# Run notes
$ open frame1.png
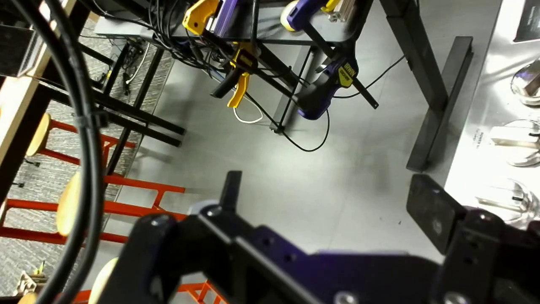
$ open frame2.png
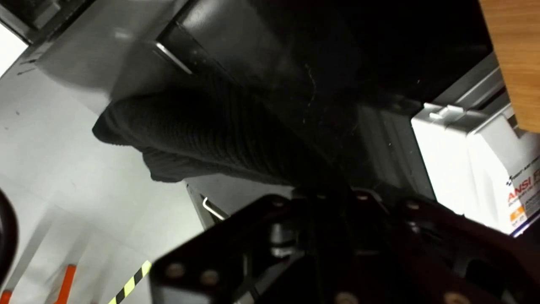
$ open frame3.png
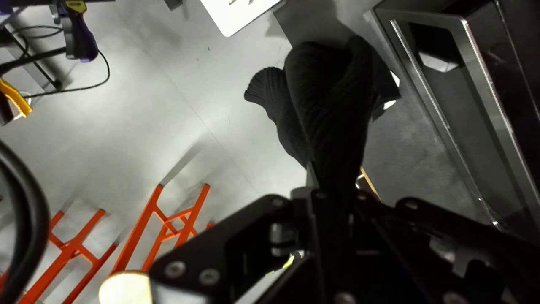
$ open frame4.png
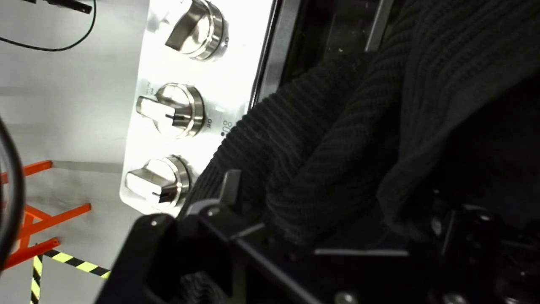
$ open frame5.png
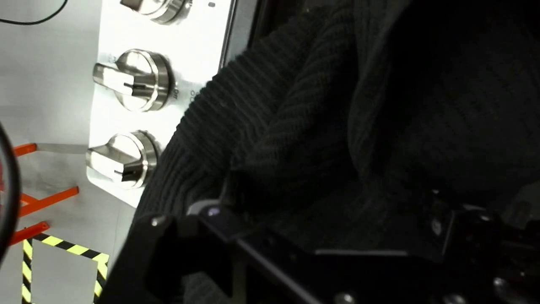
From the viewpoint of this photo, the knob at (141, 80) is 8.9 inches away.
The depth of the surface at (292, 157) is 5.8 inches.
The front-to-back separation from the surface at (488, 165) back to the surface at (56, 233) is 56.9 inches.
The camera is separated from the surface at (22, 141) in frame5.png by 58.3 inches.
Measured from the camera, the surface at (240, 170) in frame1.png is 77.4 inches away.
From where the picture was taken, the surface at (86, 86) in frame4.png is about 55.3 inches away.
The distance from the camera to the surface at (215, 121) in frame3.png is 65.3 inches.
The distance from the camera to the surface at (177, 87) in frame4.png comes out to 10.6 inches.
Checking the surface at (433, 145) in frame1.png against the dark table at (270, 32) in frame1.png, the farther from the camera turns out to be the surface at (433, 145) in frame1.png.
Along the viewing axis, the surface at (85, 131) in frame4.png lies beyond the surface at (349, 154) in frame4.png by 50.8 inches.
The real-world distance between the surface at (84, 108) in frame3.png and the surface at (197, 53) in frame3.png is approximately 27.6 inches.
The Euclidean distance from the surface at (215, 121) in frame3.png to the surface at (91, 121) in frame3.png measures 26.7 inches.
